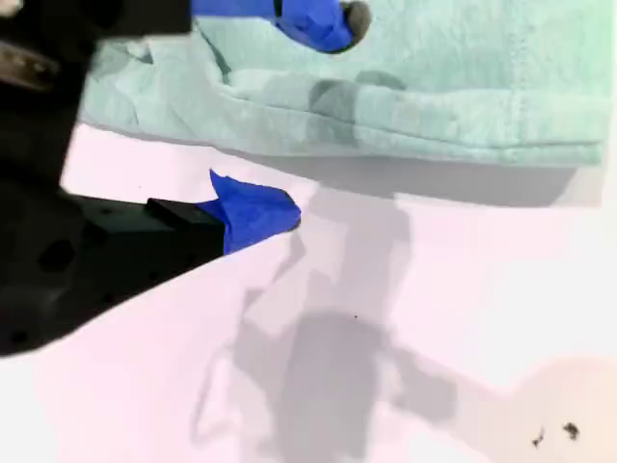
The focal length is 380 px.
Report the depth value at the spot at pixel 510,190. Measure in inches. The depth of the spot at pixel 510,190 is 4.3 inches.
